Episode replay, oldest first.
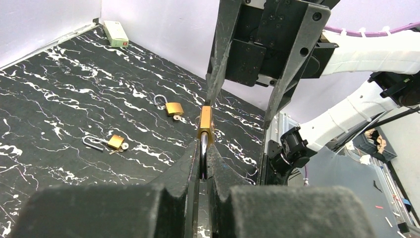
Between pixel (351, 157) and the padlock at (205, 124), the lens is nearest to the padlock at (205, 124).
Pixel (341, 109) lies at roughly forty-nine centimetres from the camera.
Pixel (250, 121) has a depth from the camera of seventy-six centimetres.
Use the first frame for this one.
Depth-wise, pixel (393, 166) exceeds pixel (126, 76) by one hundred seventy-four centimetres.
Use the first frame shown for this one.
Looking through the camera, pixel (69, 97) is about fifty-three centimetres away.
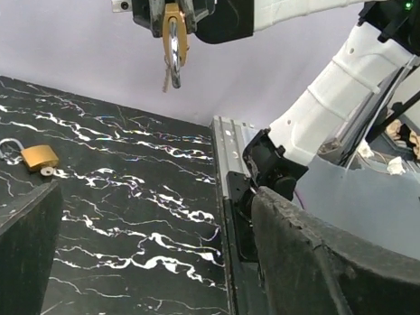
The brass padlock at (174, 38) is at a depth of twenty-one centimetres.
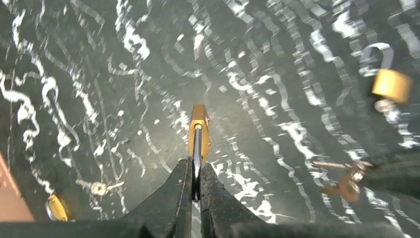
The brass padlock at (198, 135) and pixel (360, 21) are forty-three centimetres apart.
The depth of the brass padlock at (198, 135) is seventeen centimetres.
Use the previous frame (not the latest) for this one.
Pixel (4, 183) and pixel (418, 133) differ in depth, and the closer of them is pixel (4, 183).
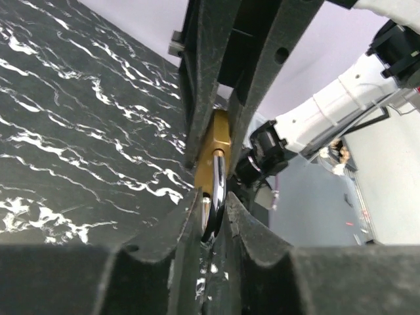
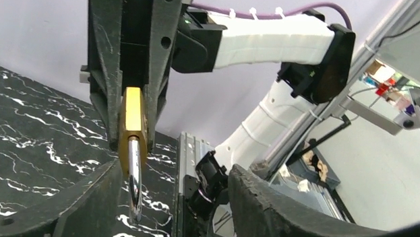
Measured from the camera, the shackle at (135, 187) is fourteen centimetres away.
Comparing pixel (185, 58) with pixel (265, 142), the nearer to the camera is pixel (185, 58).
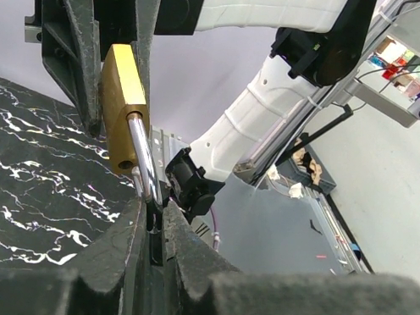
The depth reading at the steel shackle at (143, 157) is fourteen centimetres.
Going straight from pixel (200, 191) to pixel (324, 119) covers one hundred fifty-eight centimetres.
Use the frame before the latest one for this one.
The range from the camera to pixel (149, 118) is twenty centimetres.
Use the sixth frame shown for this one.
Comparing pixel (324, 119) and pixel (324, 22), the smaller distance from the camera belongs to pixel (324, 22).
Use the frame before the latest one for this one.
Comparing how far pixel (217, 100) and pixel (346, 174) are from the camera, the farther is pixel (346, 174).
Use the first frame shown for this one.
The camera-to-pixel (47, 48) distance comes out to sixty-one centimetres.
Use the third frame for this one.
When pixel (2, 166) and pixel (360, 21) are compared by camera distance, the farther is pixel (360, 21).
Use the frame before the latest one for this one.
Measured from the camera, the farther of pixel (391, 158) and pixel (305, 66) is pixel (391, 158).
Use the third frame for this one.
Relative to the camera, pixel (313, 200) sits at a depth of forty-one centimetres.
